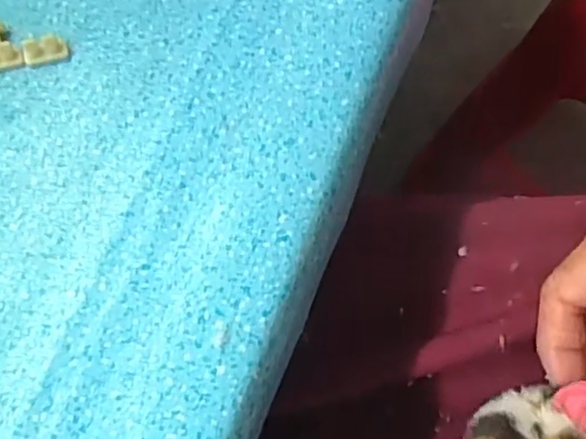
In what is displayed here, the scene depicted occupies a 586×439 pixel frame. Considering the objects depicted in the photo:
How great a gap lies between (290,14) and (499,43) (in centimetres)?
104.1

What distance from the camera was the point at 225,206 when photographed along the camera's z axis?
0.238m

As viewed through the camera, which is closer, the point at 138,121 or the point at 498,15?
the point at 138,121

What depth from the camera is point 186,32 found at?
0.865 feet

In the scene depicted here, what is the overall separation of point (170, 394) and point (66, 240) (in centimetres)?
6.8

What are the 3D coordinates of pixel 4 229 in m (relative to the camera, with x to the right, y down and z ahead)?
(-0.106, 0.004, 0.233)

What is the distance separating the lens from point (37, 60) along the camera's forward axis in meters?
0.255

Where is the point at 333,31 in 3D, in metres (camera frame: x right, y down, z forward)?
(0.017, -0.077, 0.264)

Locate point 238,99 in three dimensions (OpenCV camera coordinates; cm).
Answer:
(-2.2, -4.8, 25.4)

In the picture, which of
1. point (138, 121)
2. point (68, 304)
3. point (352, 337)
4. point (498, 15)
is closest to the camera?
point (68, 304)

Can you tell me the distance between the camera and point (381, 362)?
0.355 metres

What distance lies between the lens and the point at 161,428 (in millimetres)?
211

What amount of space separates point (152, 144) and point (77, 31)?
62 mm

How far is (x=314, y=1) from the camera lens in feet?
0.885

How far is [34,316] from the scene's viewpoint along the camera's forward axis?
0.731 feet

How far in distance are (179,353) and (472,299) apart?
0.654 ft

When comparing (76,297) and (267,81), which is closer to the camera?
(76,297)

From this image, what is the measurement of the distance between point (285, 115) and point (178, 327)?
9.1 centimetres

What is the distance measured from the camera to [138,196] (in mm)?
239

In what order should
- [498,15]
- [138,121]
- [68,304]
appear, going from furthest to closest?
[498,15] > [138,121] > [68,304]

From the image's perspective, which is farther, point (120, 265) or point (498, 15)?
point (498, 15)

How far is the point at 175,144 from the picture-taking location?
0.246m

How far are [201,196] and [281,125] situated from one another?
0.042 m
